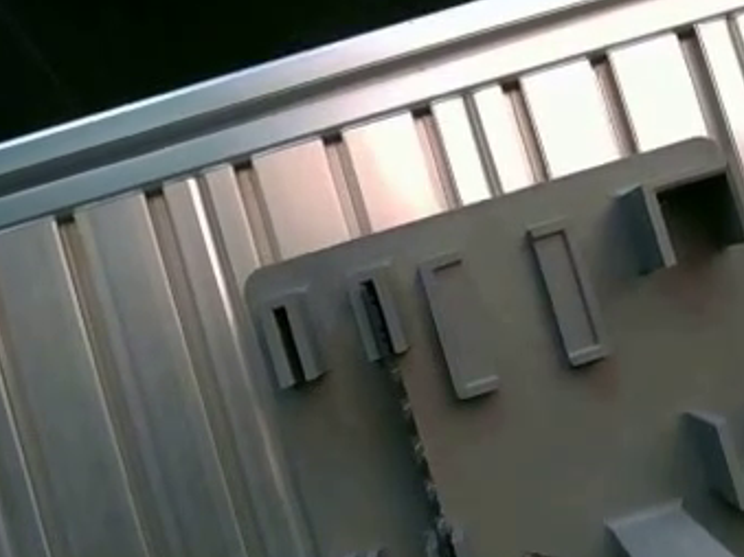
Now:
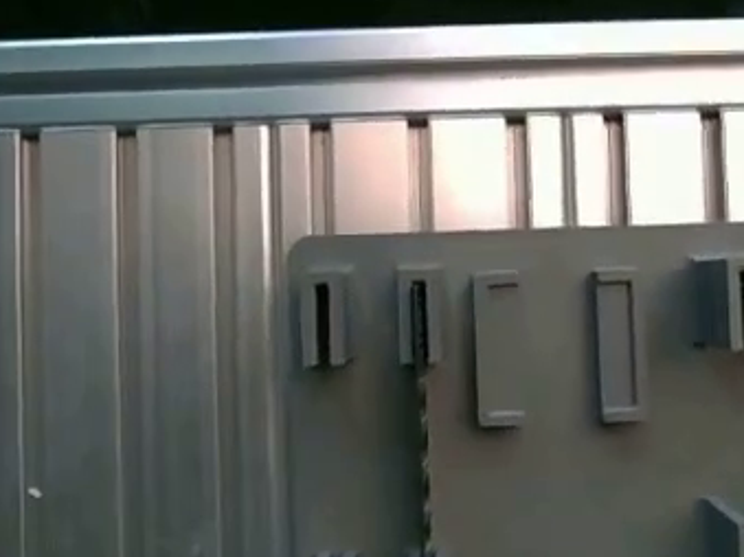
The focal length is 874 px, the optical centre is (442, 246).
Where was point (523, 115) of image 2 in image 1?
[427, 104]
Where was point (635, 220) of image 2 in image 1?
[554, 173]
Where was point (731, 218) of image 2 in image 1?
[643, 148]
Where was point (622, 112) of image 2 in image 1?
[517, 78]
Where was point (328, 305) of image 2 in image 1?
[289, 326]
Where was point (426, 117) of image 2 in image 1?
[339, 130]
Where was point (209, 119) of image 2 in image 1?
[139, 186]
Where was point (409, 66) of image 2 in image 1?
[311, 89]
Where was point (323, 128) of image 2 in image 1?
[246, 166]
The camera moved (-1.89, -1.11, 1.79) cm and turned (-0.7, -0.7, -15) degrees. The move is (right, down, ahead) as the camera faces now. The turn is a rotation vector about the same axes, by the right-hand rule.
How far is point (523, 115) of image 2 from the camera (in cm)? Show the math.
Match in image 1: (427, 104)
Lens distortion: small
Corrected for the turn = (427, 104) rotated by (0.7, 0.7, 15) degrees = (476, 95)
Parallax in x = 476 - 523 = -47 px
Pixels from centre = 476 - 442 = 34 px
Depth = (focal length * move right - pixels from centre * move ahead) / parallax = (874 * (-1.89) - 34 * 1.79) / (-47) = (-1651.86 - 60.86) / (-47) = -1712.72 / (-47) = 36.4 cm
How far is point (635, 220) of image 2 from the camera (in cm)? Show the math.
Match in image 1: (554, 173)
Lens distortion: small
Corrected for the turn = (554, 173) rotated by (0.7, 0.7, 15) degrees = (581, 195)
Parallax in x = 581 - 635 = -54 px
Pixels from centre = 581 - 442 = 139 px
Depth = (focal length * move right - pixels from centre * move ahead) / parallax = (874 * (-1.89) - 139 * 1.79) / (-54) = (-1651.86 - 248.81) / (-54) = -1900.67 / (-54) = 35.2 cm
